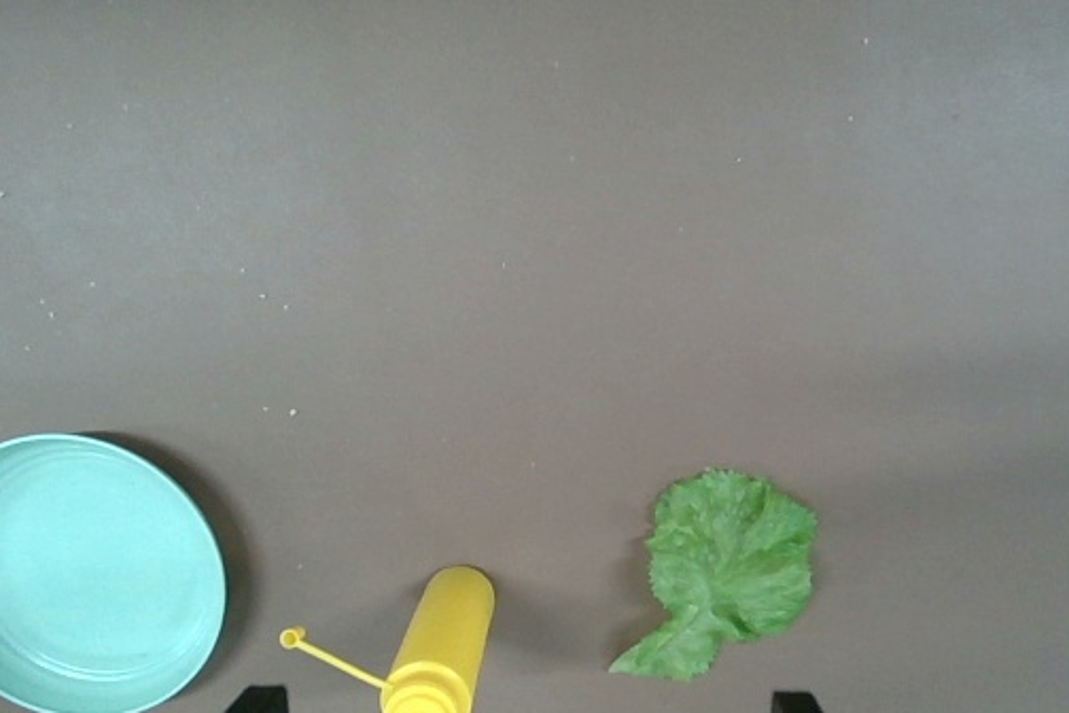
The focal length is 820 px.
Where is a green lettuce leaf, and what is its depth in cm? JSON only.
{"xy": [730, 540], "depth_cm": 54.6}
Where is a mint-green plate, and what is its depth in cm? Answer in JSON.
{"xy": [71, 571], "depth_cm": 55.2}
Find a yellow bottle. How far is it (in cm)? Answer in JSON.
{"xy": [433, 673], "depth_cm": 42.4}
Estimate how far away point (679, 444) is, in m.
0.542
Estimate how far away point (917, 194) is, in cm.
51.1
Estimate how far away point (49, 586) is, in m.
0.554
